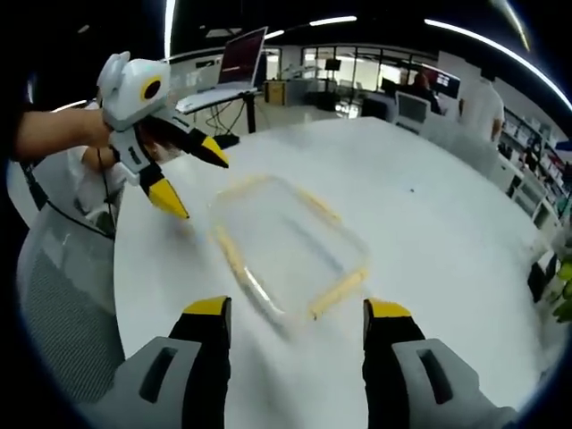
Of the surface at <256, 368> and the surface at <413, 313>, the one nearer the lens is the surface at <256, 368>.
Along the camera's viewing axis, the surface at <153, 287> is 7.5 inches out.
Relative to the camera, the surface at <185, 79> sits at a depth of 139.2 inches.
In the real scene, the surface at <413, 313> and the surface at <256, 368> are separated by 7.4 inches, point to point.
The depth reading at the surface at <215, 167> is 16.3 inches.
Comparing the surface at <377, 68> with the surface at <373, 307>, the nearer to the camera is the surface at <373, 307>.
